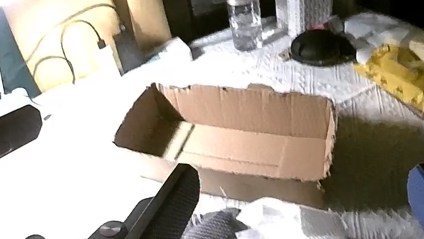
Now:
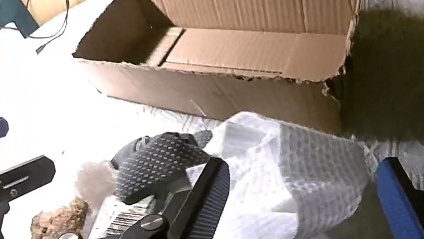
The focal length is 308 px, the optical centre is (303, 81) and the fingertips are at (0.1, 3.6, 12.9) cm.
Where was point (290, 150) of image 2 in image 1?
[306, 221]
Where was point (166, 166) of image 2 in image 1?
[223, 232]
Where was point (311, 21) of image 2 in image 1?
[296, 128]
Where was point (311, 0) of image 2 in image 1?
[297, 115]
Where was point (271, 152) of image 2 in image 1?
[295, 222]
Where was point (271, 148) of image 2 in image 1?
[295, 220]
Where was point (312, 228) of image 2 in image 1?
out of view
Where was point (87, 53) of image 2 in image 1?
[121, 141]
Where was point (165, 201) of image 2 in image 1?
out of view
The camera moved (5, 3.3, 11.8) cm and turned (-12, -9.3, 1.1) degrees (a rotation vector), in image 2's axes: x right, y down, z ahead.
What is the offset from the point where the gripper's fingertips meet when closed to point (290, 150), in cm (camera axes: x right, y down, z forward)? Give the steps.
Match in image 1: (306, 221)
Lens distortion: large, but it has little effect on this depth
Corrected for the turn = (306, 221) rotated by (12, 9.3, -1.1) degrees = (357, 150)
Disparity in x = 357 − 290 = 67 px
Pixels from centre = 357 − 303 = 54 px
Depth = (focal length × move right − pixels from centre × move ahead) ÷ disparity = (308 × 5 − 54 × 11.8) ÷ 67 = (1540 − 637.2) ÷ 67 = 902.8 ÷ 67 = 13.5 cm
Right of the camera = (x − centre x) × depth ÷ focal length = (290 − 303) × 13.5 ÷ 308 = -0.6 cm
Down from the camera = (y − centre y) × depth ÷ focal length = (150 − 81) × 13.5 ÷ 308 = 3.0 cm
Offset = (right, down, depth) − fingertips = (-0.6, 3.0, 13.5) − (0.1, 3.6, 12.9) = (-0.7, -0.6, 0.6) cm
Would the fingertips close on that exact spot? maybe
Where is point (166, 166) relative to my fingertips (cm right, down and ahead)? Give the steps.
Match in image 1: (223, 232)
Lens distortion: large, but it has little effect on this depth
Corrected for the turn = (223, 232) rotated by (12, 9.3, -1.1) degrees = (281, 156)
Disparity in x = 281 − 166 = 115 px
Pixels from centre = 281 − 303 = -22 px
Depth = (focal length × move right − pixels from centre × move ahead) ÷ disparity = (308 × 5 − (-22) × 11.8) ÷ 115 = (1540 − (-259.6)) ÷ 115 = 1799.6 ÷ 115 = 15.6 cm
Right of the camera ≈ -7.7 cm
Down from the camera ≈ 4.8 cm
Offset = (right, down, depth) − fingertips = (-7.7, 4.8, 15.6) − (0.1, 3.6, 12.9) = (-7.8, 1.2, 2.7) cm
Would the fingertips close on that exact spot? no
